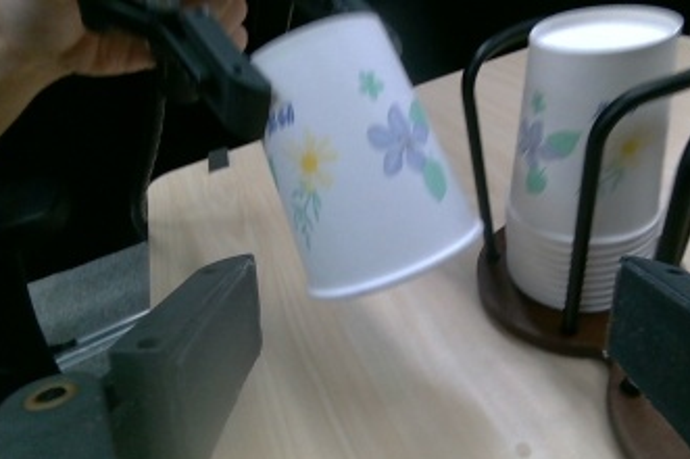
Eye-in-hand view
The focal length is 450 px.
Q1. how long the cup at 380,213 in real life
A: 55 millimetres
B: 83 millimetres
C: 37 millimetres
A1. B

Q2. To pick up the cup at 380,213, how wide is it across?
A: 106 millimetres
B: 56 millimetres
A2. B

